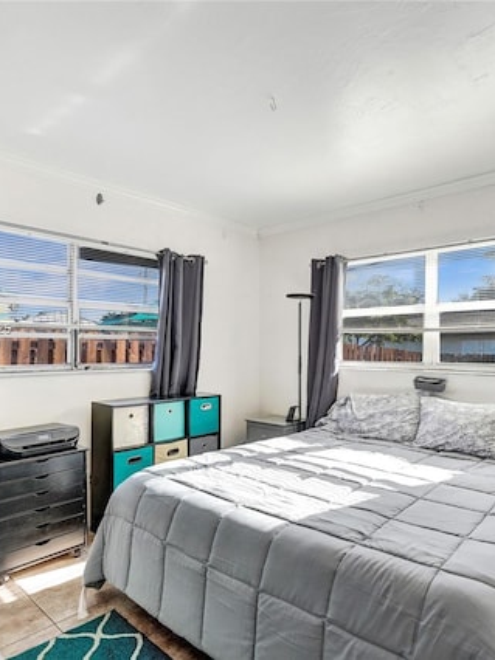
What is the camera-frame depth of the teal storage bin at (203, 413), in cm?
391.8
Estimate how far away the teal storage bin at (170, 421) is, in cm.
363.3
